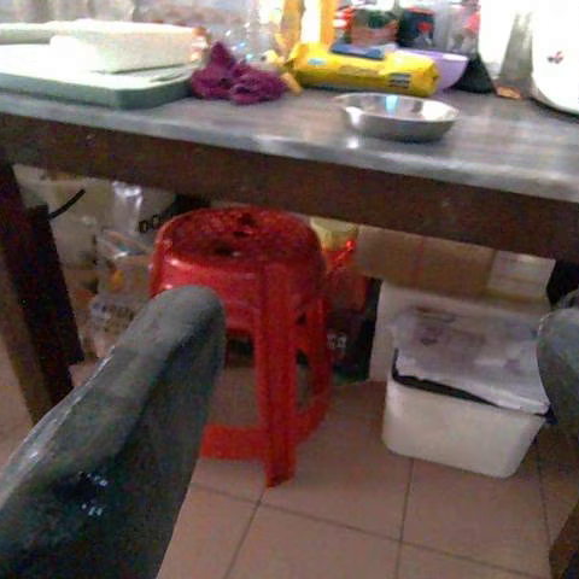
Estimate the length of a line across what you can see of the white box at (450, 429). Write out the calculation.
Actual size ~ 29.6 cm
Opposite edges: (385, 412), (526, 450)
Apparent size = sqrt((526 - 385)**2 + (450 - 412)**2) = 146 px
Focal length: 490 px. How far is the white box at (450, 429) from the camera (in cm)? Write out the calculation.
Distance = focal length * actual size / apparent size = 490 * 29.6 / 146 = 99.3 cm
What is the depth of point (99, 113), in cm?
56.4
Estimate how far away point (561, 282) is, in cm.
113.4
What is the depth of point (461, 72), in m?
0.934
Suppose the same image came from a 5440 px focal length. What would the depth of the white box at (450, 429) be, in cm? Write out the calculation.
Distance = focal length * actual size / apparent size = 5440 * 29.6 / 146 = 1102.9 cm
